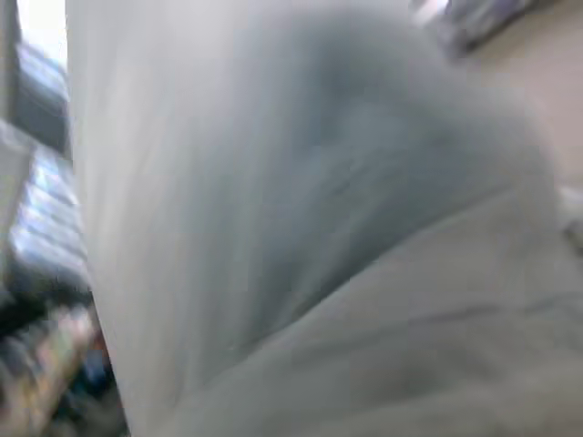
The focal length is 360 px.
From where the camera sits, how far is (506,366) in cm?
7.2

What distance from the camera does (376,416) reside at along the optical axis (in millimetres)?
69

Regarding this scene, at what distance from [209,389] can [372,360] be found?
4.2 centimetres

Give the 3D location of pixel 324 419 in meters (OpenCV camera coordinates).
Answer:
(0.008, 0.040, 0.071)

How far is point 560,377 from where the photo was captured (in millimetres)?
70

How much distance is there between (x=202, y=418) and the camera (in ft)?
0.279

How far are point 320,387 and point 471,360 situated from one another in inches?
1.26

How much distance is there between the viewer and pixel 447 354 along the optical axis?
0.075 metres

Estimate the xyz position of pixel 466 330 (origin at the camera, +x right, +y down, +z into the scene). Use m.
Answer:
(0.039, 0.025, 0.078)

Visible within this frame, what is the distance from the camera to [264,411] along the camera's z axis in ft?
0.250

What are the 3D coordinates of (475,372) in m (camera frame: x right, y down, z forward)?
(0.038, 0.031, 0.072)

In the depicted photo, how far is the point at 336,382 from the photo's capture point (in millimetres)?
75

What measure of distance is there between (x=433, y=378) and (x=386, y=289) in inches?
0.81

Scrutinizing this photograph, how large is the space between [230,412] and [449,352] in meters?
0.050

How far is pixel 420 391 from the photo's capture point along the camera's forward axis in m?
0.072

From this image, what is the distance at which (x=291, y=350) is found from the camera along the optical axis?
0.272 feet
